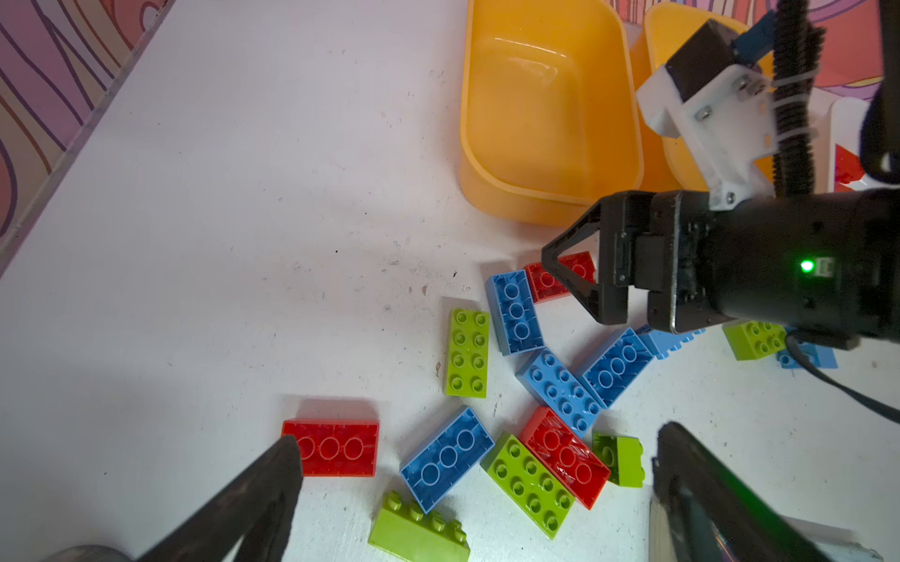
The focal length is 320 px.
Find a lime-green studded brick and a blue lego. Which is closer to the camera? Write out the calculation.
Lime-green studded brick: at (517, 471), depth ~ 23.2 cm
Blue lego: at (545, 377), depth ~ 25.5 cm
Compare the depths: 23.2 < 25.5
Closer: lime-green studded brick
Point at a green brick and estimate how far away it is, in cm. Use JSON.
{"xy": [414, 535], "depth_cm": 20.0}
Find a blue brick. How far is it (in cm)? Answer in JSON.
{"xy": [461, 443], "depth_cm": 23.3}
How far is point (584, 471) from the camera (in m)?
0.241
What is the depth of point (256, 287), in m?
0.256
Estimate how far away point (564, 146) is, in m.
0.345
